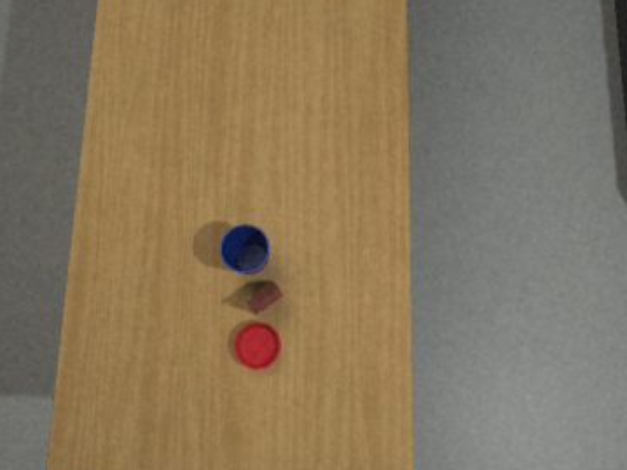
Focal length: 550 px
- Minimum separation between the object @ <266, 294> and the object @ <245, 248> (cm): 2.2 centimeters
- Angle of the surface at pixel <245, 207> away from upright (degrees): 90°
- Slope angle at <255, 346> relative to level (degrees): 0°
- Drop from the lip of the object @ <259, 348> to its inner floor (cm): 1.3 centimeters
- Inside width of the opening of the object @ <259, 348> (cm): 6.7 centimeters
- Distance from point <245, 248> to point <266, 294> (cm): 10.8 centimeters
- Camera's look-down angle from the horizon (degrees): 76°
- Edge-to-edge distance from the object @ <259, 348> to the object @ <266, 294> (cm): 1.2 centimeters
